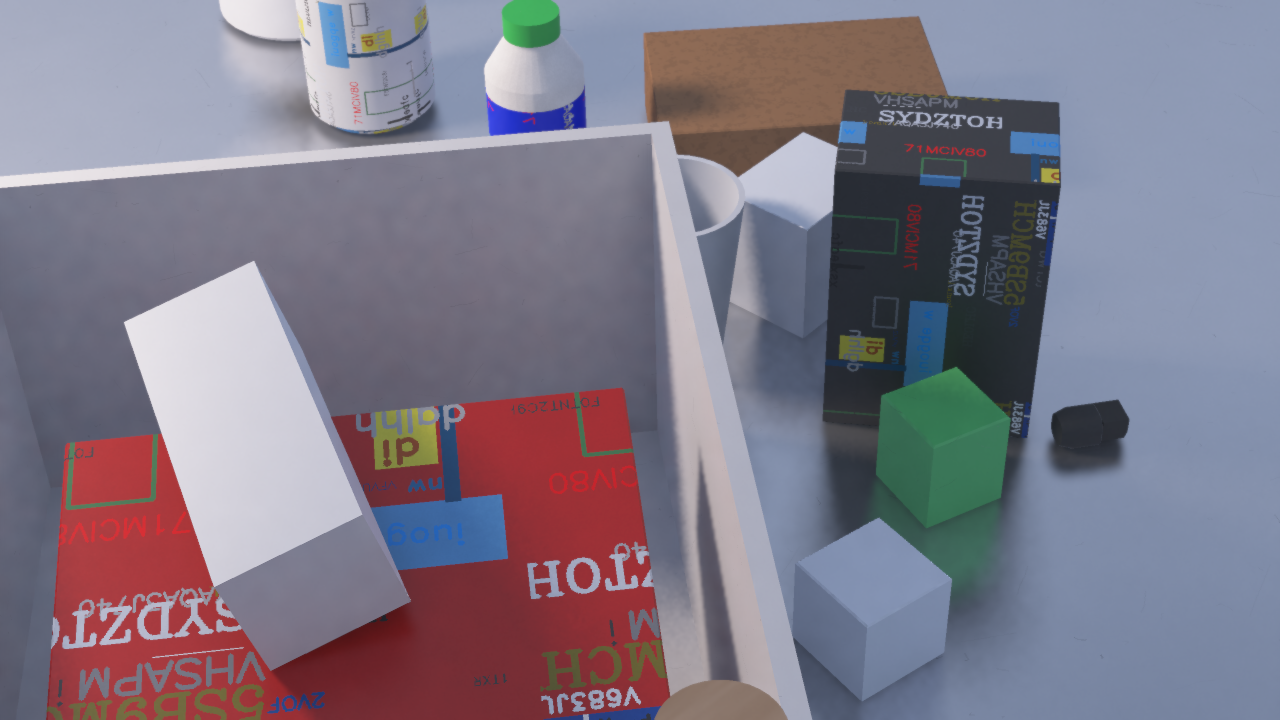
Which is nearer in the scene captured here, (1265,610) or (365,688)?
(365,688)

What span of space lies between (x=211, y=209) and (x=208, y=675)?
0.767ft

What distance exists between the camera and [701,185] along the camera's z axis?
3.255 ft

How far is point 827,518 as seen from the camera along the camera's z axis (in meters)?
0.926

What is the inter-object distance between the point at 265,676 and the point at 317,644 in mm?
21

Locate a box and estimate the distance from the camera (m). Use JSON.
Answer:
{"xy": [939, 247], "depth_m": 0.902}

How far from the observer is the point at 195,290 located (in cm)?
77.3

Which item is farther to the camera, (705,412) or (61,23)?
(61,23)

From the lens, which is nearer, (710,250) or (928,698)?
(928,698)

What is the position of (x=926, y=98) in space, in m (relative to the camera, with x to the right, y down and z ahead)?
(0.130, -0.118, 0.927)

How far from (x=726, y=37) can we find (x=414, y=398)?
1.090ft

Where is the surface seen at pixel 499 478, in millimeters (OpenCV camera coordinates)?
(-52, 44, 760)

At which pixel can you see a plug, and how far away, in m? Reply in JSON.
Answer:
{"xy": [1089, 424], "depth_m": 0.949}

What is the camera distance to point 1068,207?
3.637 ft

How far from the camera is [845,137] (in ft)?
2.964

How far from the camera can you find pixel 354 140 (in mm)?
1174

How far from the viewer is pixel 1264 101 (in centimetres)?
118.6

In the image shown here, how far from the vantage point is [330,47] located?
1139 millimetres

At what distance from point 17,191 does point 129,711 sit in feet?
0.831
